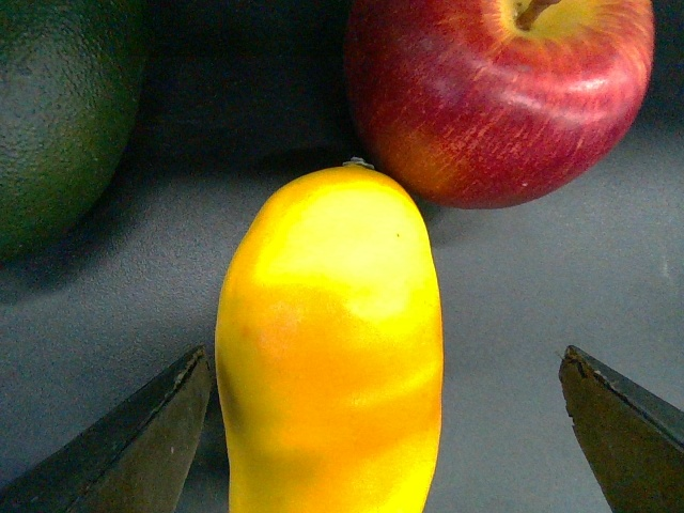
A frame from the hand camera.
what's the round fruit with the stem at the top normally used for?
it's normally used for eating, as a snack or in cooking.
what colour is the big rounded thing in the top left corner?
it's dark green.
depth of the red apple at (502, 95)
84 mm
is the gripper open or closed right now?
the gripper is open, with its two fingers spread apart.
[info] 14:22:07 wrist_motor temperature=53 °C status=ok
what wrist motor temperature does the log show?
53 °c
